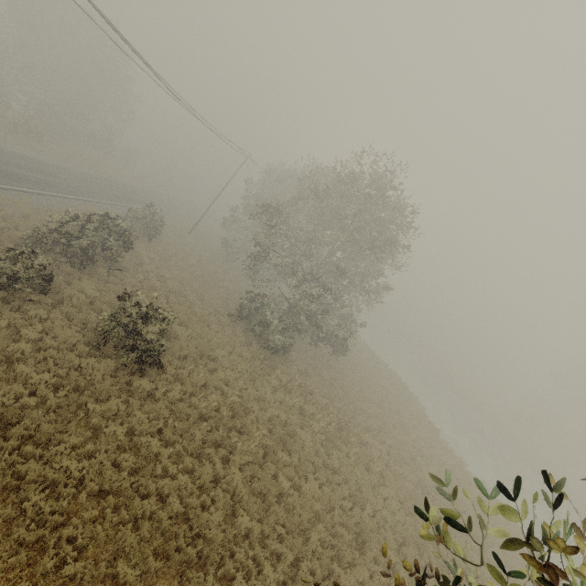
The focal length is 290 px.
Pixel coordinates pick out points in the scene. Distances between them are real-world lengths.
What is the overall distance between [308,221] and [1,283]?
1867 cm

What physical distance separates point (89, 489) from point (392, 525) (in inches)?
474

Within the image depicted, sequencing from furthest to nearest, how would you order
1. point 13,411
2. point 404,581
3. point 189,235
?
point 189,235 → point 13,411 → point 404,581

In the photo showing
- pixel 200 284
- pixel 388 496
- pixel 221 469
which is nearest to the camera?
pixel 221 469

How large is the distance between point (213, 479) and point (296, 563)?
3.60m

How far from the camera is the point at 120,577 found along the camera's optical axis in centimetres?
638

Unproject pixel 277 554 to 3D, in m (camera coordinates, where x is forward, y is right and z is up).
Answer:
(9.01, -0.46, -8.04)

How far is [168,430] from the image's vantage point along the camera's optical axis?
10.1 m

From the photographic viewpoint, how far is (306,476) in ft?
41.4

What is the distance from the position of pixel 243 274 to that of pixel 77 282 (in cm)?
2020

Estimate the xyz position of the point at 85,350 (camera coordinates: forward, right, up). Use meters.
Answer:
(11.06, -7.83, -2.16)

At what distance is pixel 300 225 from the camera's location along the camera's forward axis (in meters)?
23.3

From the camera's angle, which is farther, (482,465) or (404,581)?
(482,465)

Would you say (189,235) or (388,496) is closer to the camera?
(388,496)

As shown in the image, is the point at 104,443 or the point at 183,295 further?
the point at 183,295

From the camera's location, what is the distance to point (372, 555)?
10719 mm

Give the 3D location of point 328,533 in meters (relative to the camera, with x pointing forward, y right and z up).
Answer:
(10.47, 1.26, -8.59)

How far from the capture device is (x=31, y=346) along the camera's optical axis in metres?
9.72

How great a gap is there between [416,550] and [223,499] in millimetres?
8871

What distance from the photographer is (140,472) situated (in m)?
8.55

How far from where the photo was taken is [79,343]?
1100 centimetres
